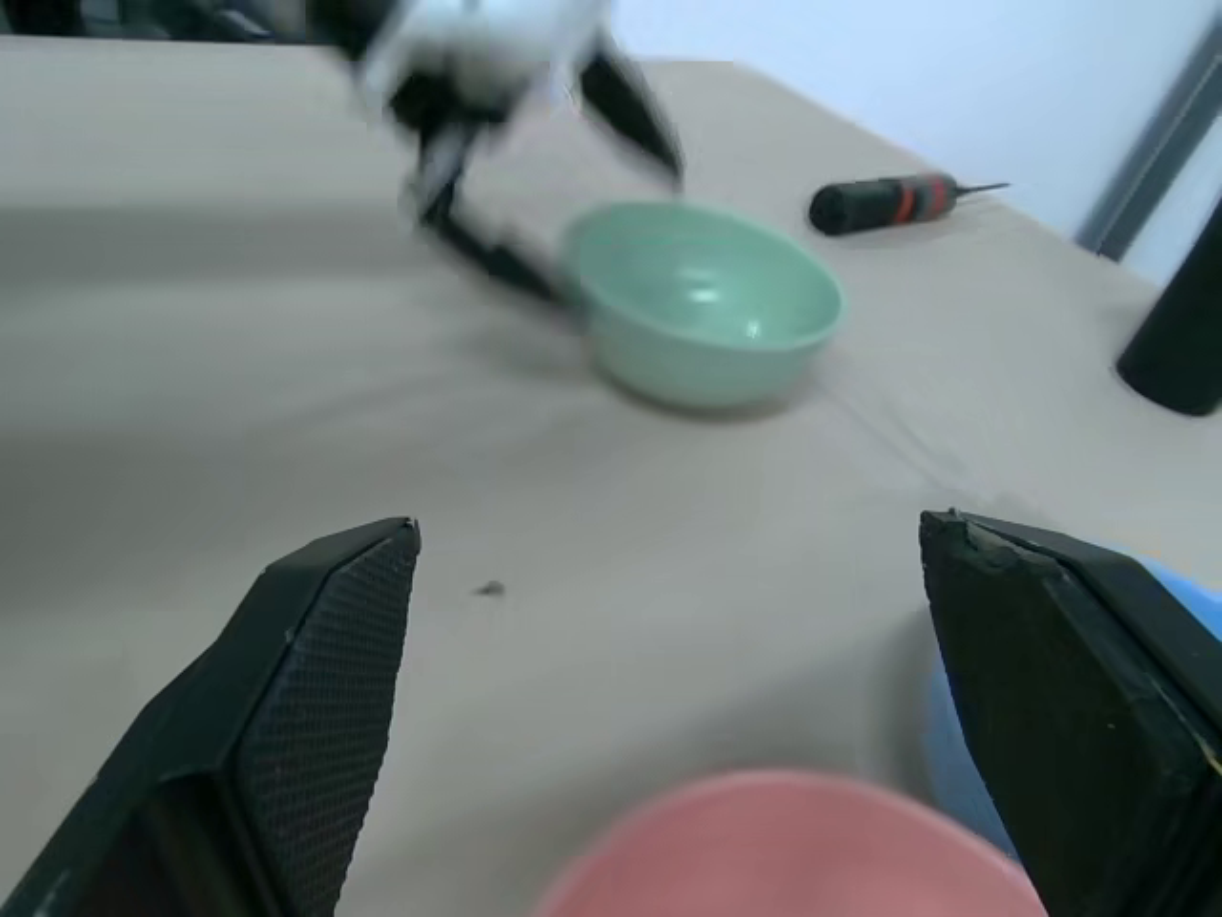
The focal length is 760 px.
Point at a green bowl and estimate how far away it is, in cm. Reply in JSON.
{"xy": [711, 310], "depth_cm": 39.8}
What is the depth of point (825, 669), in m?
0.250
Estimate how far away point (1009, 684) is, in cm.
7.7
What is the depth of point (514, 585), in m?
0.251
